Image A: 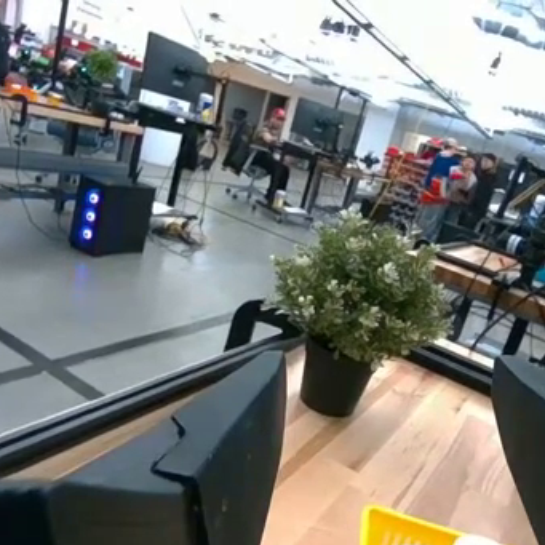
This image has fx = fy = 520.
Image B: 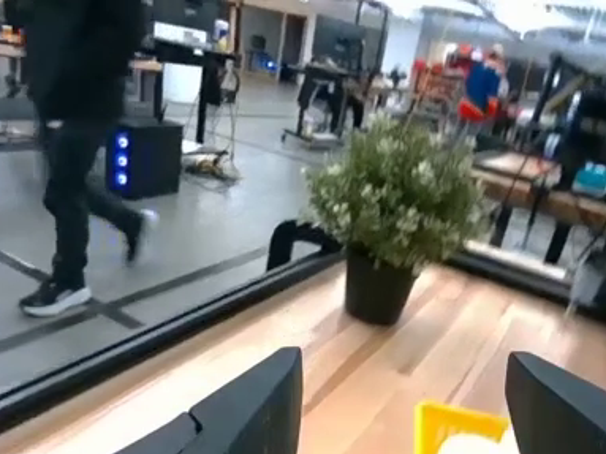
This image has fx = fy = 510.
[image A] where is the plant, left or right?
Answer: right
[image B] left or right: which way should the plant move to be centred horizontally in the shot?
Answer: left
